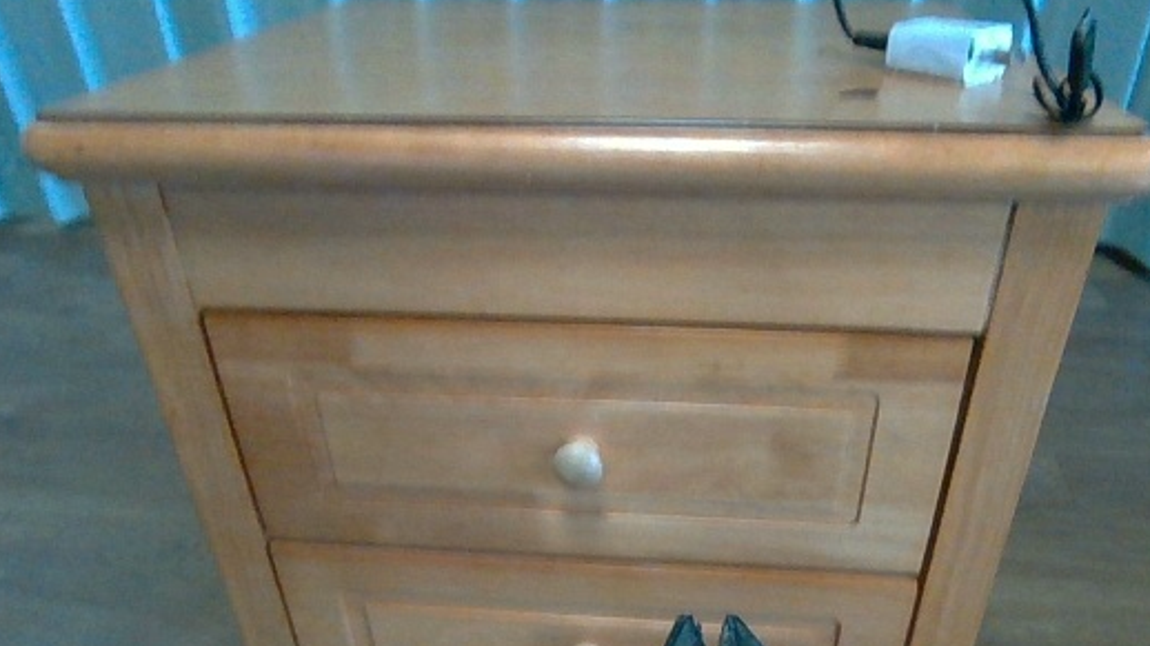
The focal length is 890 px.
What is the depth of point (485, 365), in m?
0.43
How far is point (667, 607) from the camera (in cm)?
50.6
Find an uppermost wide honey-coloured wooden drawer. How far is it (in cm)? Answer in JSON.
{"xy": [842, 263], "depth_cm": 37.9}
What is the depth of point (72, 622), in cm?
81.6
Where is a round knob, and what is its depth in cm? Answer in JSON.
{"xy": [576, 460], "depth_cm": 44.2}
